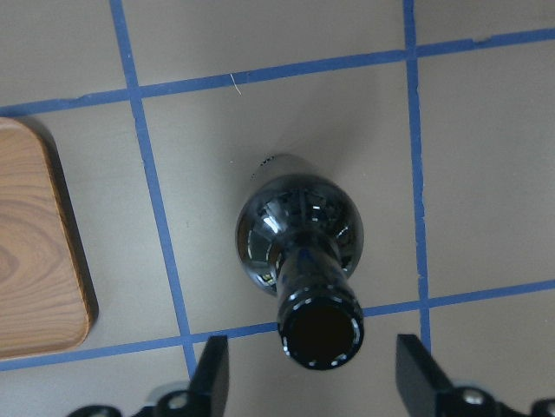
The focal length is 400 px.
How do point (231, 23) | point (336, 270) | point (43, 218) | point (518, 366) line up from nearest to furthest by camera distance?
point (336, 270) < point (231, 23) < point (43, 218) < point (518, 366)

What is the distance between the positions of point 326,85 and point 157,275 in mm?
236

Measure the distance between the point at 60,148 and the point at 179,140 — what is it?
105 mm

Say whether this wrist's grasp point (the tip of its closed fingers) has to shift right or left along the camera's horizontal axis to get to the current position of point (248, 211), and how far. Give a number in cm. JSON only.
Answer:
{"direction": "left", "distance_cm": 3.0}

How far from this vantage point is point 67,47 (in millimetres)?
335

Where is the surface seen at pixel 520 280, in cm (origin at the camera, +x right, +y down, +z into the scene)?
(24.0, 7.3, 40.2)

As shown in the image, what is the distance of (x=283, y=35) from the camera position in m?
0.339

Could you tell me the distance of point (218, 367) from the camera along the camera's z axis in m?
0.132

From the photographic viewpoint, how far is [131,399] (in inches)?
16.40

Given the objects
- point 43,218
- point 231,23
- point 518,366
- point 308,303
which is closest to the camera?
point 308,303

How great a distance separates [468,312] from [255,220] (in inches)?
11.82

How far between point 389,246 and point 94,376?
32.5 centimetres

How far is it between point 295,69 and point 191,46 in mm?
90

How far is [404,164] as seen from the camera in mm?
369

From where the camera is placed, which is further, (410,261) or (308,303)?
(410,261)

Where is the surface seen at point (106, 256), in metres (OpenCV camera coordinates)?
(-0.166, 0.046, 0.379)

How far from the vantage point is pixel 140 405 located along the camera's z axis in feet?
1.374

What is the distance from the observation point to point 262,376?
41.6 cm

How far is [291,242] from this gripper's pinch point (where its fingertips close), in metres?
0.050

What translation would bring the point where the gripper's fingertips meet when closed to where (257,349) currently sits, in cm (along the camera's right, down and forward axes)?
(-3.7, 8.6, 24.8)

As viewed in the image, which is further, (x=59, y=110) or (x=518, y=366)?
(x=518, y=366)

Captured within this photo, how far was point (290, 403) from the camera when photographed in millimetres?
426

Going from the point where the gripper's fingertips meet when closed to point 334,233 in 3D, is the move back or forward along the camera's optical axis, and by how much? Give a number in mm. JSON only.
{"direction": "forward", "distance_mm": 43}

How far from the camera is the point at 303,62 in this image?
1.131ft

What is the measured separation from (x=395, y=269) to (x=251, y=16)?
26.6cm

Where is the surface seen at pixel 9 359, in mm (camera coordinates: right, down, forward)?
(-265, 148, 390)

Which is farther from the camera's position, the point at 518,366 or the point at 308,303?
the point at 518,366
